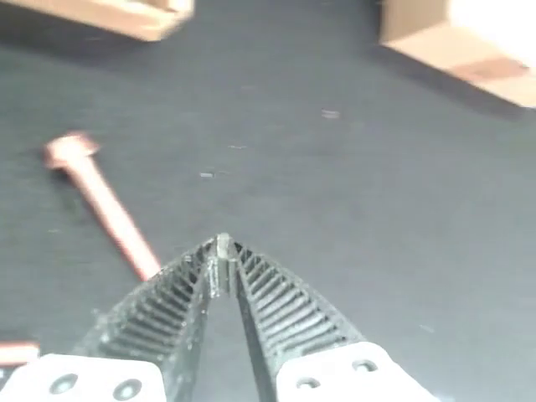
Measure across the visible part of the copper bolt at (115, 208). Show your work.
Actual size: about 7.3 cm
Edge pixels: (58, 138), (158, 259)
Apparent size = sqrt((158 - 58)^2 + (259 - 138)^2) = 157 px
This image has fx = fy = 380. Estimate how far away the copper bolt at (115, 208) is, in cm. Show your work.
Distance = focal length * actual size / apparent size = 380 * 7.3 / 157 = 17.7 cm
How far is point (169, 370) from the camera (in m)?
0.077
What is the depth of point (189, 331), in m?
0.092
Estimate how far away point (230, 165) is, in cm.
20.8
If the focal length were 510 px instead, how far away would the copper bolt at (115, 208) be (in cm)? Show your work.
Distance = focal length * actual size / apparent size = 510 * 7.3 / 157 = 23.7 cm
